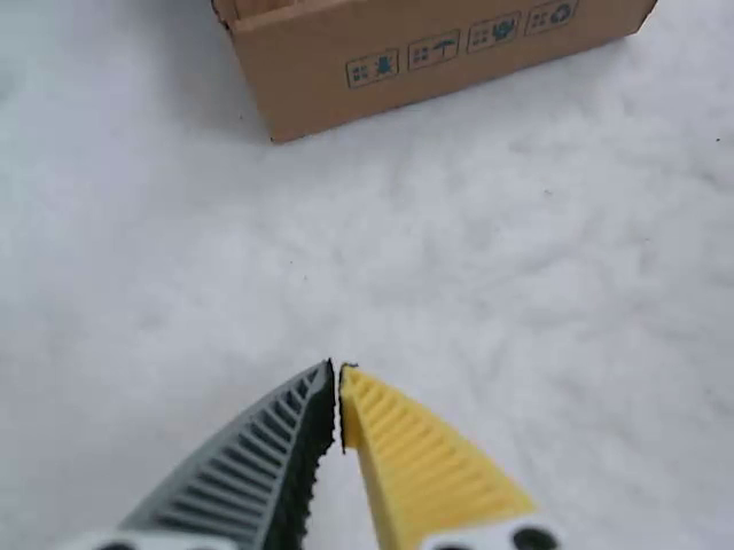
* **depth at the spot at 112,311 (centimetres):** 19.8
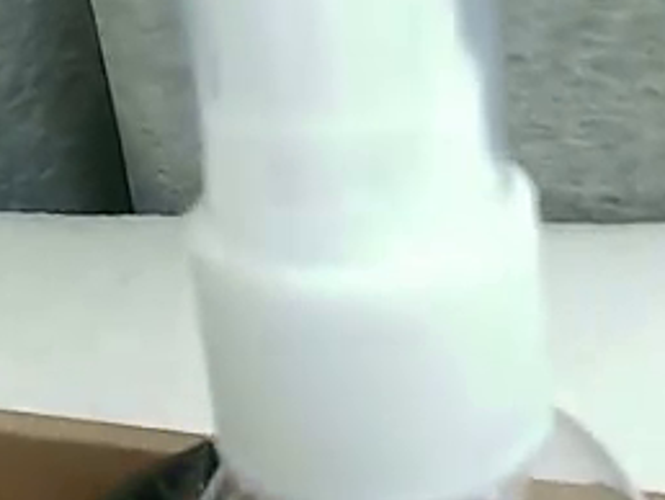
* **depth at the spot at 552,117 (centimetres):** 28.3
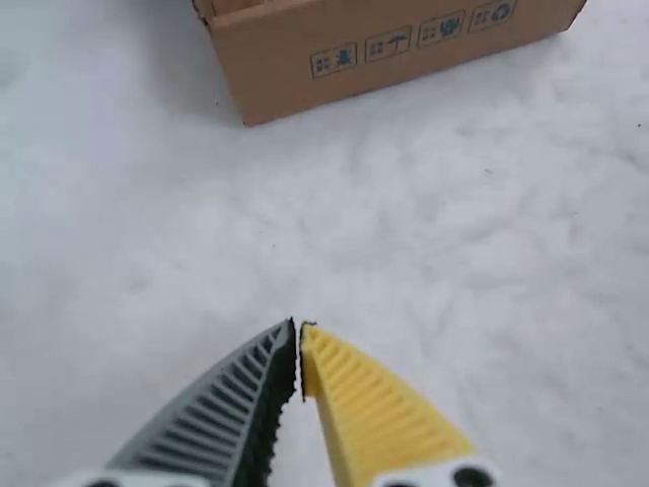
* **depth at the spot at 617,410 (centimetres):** 15.1
